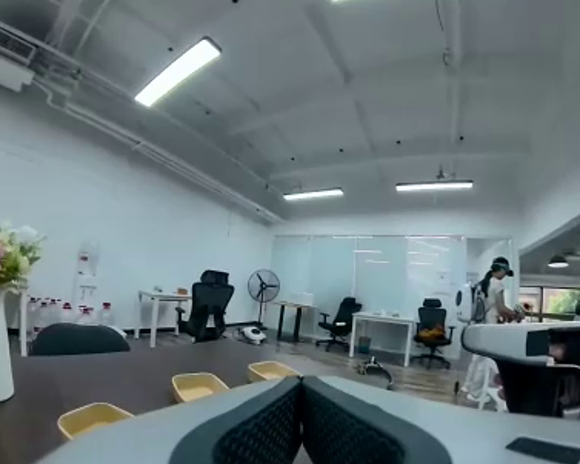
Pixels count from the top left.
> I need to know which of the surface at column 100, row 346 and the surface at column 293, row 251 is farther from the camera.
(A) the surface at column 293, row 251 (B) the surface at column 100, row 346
A
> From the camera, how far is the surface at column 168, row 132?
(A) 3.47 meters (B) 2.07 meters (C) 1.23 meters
A
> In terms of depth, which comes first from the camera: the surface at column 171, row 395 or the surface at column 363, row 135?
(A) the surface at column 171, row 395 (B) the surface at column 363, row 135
A
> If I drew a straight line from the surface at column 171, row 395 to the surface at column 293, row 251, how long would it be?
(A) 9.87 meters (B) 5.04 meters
B
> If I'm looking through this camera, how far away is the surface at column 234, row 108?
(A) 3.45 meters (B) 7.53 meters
A
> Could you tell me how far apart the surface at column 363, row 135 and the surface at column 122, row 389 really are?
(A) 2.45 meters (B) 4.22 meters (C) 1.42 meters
B
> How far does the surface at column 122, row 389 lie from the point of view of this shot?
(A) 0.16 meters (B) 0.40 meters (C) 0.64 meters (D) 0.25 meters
B
